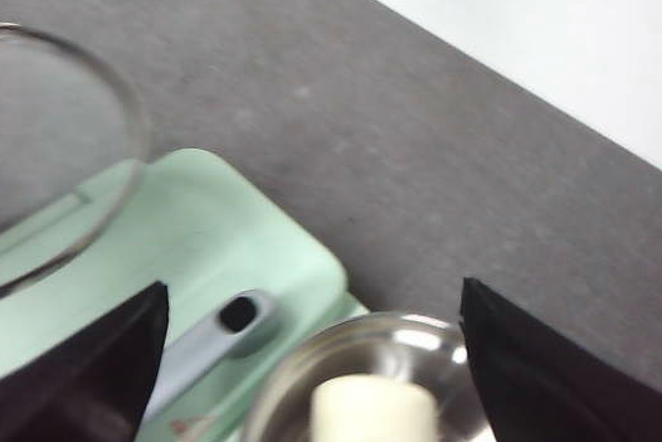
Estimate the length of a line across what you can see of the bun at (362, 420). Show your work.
True span ≈ 6.2 cm
Edges: (310, 420), (438, 420)
Span in pixels = 438 − 310 = 128 px
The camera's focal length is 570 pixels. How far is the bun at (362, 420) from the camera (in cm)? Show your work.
Distance = focal length × true span ÷ span in pixels = 570 × 6.2 ÷ 128 = 27.6 cm
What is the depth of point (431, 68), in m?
0.65
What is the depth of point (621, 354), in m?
0.44
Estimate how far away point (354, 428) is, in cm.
26.4
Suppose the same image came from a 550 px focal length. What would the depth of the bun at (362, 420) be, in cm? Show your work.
Distance = focal length × true span ÷ span in pixels = 550 × 6.2 ÷ 128 = 26.6 cm
